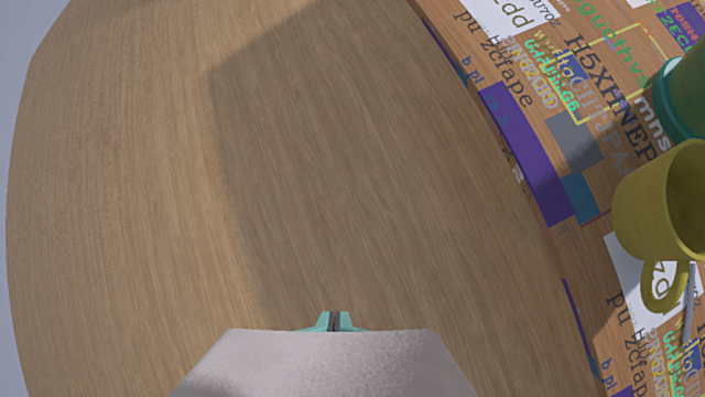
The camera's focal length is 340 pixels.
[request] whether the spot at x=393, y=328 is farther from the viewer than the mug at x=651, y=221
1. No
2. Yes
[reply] 2
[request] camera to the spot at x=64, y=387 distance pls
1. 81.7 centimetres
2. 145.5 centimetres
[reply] 2
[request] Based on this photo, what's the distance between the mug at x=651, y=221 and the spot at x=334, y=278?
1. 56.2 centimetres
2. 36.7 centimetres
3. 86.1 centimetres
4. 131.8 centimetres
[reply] 3
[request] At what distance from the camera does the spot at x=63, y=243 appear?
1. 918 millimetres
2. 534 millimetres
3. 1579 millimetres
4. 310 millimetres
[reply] 3
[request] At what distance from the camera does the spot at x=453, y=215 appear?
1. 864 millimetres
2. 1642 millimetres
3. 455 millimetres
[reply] 1
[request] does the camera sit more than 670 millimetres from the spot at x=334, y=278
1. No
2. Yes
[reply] 2
